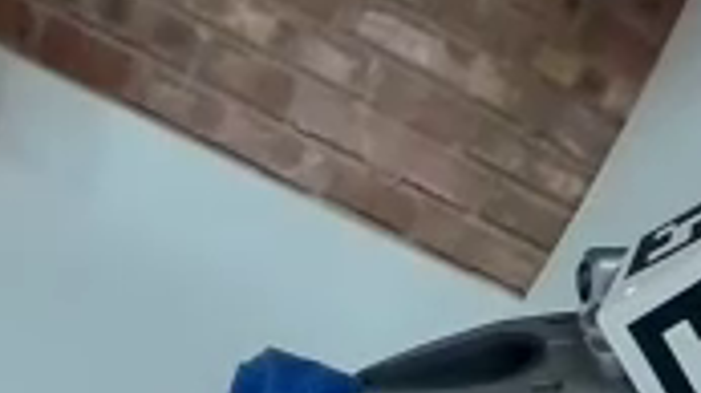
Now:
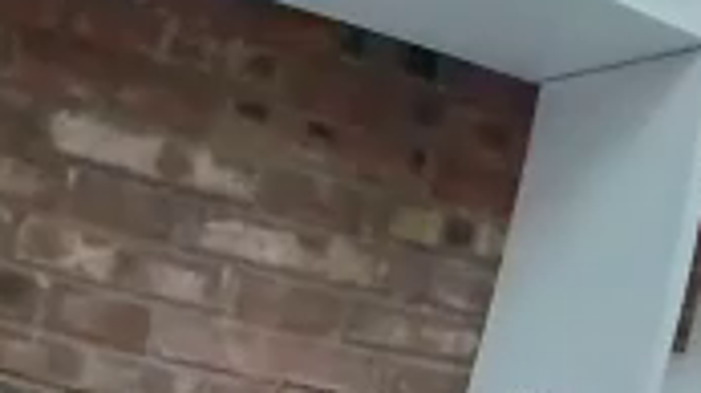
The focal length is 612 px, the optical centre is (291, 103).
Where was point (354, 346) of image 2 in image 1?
[472, 161]
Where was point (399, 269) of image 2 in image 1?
[530, 101]
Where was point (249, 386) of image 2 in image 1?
[370, 175]
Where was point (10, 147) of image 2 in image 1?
out of view
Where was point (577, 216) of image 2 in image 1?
out of view
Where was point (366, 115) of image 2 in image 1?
out of view
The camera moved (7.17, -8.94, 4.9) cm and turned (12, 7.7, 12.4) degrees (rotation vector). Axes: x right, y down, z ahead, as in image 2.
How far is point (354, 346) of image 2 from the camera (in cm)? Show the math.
Same point in image 1: (472, 161)
Lens distortion: too large to triangulate
Depth ≈ 63.4 cm
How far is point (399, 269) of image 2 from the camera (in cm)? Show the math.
Same point in image 1: (530, 101)
Lens distortion: too large to triangulate
Depth ≈ 64.9 cm
